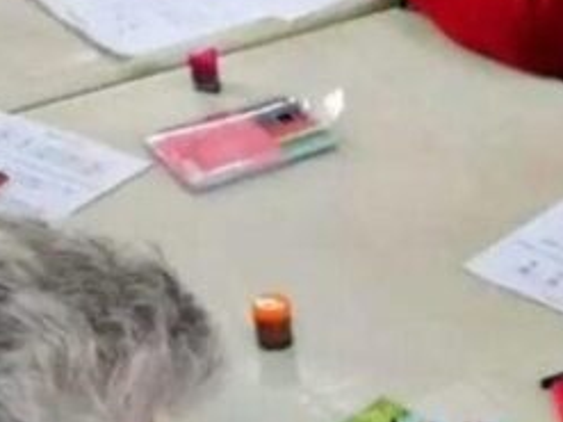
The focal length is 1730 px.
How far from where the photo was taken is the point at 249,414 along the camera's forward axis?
143 centimetres

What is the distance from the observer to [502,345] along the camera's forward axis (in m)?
1.48

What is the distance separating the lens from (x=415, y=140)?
1836 millimetres

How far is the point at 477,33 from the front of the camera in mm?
2023

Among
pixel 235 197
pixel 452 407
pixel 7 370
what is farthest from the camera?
pixel 235 197

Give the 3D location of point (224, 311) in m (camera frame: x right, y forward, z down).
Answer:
(-0.05, 1.56, 0.09)

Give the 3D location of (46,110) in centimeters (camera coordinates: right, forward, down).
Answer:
(-25, 196, -11)

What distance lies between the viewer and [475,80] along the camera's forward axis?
1.97 m

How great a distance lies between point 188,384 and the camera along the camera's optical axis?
105cm

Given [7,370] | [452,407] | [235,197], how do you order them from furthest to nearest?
[235,197]
[452,407]
[7,370]

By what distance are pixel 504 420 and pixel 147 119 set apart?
68 centimetres

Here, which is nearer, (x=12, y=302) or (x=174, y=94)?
(x=12, y=302)

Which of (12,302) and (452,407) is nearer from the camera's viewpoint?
(12,302)

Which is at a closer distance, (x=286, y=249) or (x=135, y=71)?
(x=286, y=249)

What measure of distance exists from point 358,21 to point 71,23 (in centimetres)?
35

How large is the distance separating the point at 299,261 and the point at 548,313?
0.82 ft

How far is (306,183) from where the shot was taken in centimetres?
176

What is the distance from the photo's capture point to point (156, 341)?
3.34 ft

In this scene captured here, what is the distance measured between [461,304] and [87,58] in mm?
710

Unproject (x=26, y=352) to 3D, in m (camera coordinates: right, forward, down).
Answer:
(-0.13, 0.95, 0.08)

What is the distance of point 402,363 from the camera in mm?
1474

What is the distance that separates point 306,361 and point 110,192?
0.38 meters

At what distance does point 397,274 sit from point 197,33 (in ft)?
2.05
